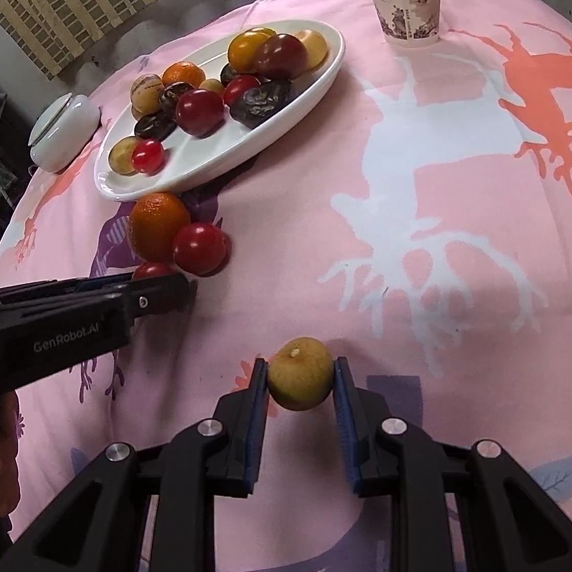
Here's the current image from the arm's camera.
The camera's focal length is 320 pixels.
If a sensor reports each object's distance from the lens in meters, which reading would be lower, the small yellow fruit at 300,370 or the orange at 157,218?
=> the small yellow fruit
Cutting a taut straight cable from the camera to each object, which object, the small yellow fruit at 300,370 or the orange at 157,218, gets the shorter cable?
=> the small yellow fruit
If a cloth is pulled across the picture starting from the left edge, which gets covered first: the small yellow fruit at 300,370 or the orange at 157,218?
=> the orange
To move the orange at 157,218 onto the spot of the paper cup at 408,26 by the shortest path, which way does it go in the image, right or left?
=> right
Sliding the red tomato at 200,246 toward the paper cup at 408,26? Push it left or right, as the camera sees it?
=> right
